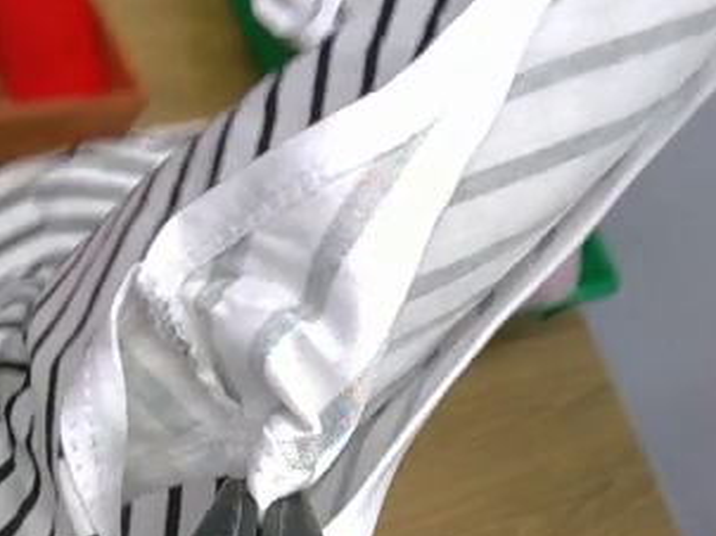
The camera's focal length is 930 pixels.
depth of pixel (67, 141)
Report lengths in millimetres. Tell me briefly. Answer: 524 mm, roughly.
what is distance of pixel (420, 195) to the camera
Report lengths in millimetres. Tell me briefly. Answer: Estimated at 156 mm.
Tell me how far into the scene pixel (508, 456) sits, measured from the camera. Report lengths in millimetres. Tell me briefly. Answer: Around 674 mm.
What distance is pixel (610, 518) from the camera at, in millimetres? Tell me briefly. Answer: 722 mm, roughly.
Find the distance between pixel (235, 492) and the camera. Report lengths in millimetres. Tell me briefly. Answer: Its depth is about 133 mm.
